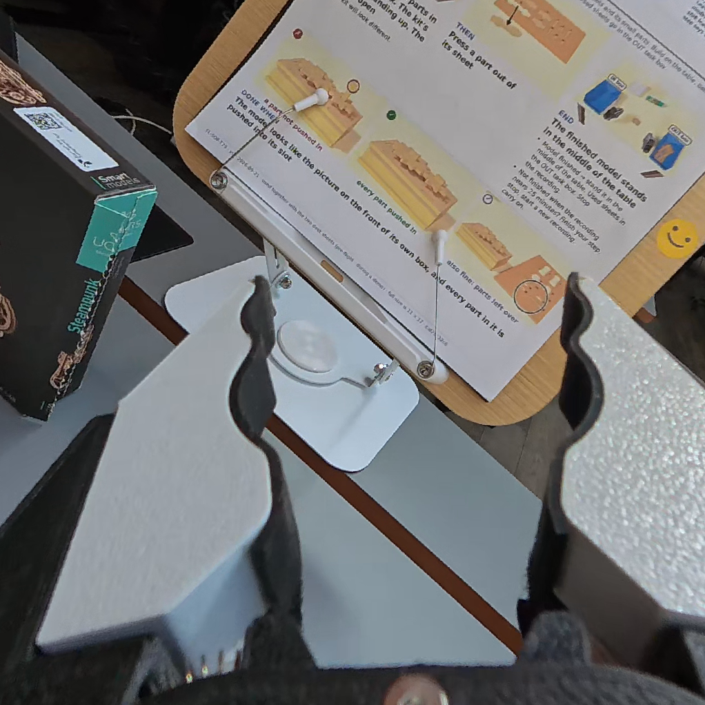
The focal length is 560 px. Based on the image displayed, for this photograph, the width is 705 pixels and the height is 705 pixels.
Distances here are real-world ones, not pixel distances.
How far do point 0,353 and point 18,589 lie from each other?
0.32 m

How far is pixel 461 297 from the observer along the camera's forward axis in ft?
1.21

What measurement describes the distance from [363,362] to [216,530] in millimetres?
486

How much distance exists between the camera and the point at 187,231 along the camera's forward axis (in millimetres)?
570

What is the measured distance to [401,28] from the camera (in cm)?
35.5

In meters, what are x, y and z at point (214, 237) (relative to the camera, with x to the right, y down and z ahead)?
(-0.134, -0.121, 0.584)

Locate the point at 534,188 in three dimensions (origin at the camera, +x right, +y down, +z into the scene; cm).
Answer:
(12.1, -10.9, 34.6)

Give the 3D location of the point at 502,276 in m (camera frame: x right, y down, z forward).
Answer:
(0.103, -0.053, 0.360)

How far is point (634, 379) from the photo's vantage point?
0.09 meters

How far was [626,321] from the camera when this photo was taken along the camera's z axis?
0.10m

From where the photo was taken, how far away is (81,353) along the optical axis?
1.144 feet

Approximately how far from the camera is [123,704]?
0.06 meters

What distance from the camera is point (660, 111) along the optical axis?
31.7 centimetres

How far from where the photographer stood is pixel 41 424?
370mm
